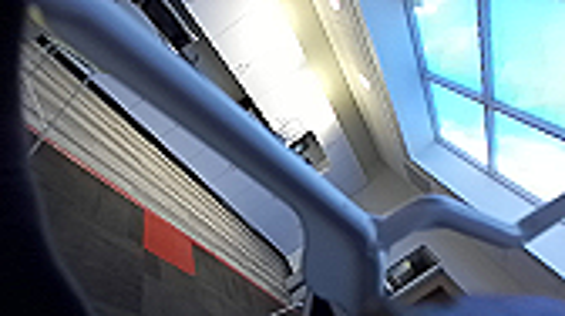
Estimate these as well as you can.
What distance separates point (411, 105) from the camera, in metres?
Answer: 4.664 metres
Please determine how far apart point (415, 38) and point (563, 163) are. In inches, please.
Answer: 93.9 inches
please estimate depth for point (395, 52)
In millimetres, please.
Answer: 4330 millimetres
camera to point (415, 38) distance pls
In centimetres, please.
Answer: 430.1 centimetres
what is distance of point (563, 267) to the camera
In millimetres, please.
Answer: 2883 millimetres
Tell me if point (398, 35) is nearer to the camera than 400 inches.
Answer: Yep
